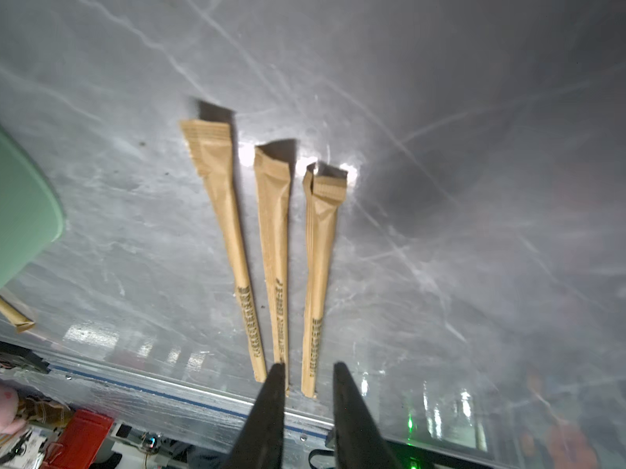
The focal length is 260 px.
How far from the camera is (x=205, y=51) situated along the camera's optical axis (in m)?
0.068

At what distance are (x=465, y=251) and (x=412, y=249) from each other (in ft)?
0.061

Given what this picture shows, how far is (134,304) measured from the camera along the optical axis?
0.609 ft

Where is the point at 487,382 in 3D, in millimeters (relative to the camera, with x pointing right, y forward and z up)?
(112, 178, -89)

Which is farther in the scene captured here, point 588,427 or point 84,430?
point 84,430

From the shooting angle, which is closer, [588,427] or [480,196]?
[480,196]

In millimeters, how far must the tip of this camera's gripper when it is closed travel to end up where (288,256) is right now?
47

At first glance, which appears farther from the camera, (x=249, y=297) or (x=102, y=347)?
(x=102, y=347)

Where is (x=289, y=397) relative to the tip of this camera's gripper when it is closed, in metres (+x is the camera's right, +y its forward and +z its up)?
(-0.021, 0.184, -0.112)

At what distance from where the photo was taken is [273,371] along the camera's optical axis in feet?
0.297

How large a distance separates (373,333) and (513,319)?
0.068 meters

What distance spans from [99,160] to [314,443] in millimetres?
409

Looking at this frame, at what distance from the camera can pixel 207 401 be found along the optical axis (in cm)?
35.0

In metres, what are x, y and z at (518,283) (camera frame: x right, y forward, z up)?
(0.083, 0.112, -0.018)

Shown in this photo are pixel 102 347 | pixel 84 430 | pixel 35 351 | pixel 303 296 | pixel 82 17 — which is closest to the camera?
pixel 82 17

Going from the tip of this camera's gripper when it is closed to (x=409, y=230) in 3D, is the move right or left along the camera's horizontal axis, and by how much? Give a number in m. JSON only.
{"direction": "right", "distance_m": 0.040}

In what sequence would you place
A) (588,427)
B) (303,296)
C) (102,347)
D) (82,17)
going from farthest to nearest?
(102,347) → (588,427) → (303,296) → (82,17)

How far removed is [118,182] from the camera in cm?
10.5

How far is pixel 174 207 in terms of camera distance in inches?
4.36

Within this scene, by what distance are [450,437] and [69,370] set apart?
49.7 cm

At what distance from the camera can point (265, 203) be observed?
0.099 m

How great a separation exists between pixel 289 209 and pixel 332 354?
0.409 feet

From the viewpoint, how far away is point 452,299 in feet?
0.410

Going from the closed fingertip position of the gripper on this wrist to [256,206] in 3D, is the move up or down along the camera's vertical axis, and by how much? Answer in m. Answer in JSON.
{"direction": "up", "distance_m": 0.059}

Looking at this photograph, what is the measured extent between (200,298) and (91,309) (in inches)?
4.71

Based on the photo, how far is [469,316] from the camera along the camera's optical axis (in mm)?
132

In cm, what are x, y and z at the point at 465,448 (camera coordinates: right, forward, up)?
(16.0, 29.3, -21.2)
